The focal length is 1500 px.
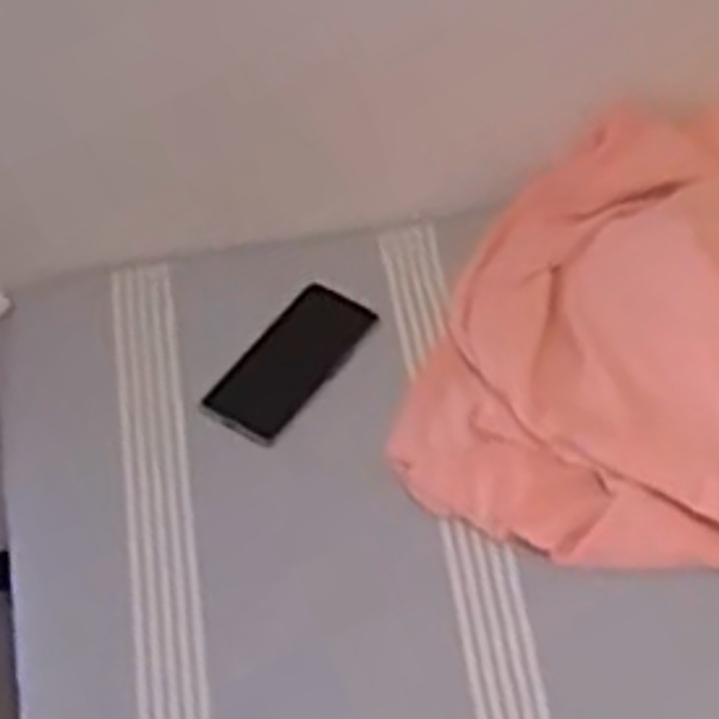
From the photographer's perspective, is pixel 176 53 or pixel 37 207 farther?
pixel 37 207

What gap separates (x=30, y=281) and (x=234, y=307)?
17.4 centimetres

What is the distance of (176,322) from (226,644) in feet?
0.899

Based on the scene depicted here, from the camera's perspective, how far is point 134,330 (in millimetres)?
1241

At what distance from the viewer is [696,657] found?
1076mm

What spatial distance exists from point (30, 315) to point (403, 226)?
328mm

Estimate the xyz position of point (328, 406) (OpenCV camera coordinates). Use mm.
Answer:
(-25, 38, 1199)

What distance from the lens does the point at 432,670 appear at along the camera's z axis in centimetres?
110.7

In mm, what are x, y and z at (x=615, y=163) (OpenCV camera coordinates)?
(214, -163, 1275)

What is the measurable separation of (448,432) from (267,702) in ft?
0.812

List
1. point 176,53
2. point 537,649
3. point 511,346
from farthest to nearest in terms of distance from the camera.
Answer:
point 511,346
point 537,649
point 176,53

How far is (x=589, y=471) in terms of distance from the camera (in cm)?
112.9

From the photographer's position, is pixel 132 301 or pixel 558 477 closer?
pixel 558 477

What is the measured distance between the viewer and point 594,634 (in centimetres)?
109.5

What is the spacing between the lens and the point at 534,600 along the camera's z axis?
3.637 feet

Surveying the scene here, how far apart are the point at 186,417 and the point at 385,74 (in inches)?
12.21

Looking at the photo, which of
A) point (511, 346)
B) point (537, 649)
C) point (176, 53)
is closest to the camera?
point (176, 53)

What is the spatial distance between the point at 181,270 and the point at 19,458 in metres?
0.208

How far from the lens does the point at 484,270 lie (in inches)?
50.12

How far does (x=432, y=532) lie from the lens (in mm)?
1140

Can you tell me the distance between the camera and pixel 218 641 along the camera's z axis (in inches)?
44.46

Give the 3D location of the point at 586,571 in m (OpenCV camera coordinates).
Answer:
(0.167, 0.156, 1.105)
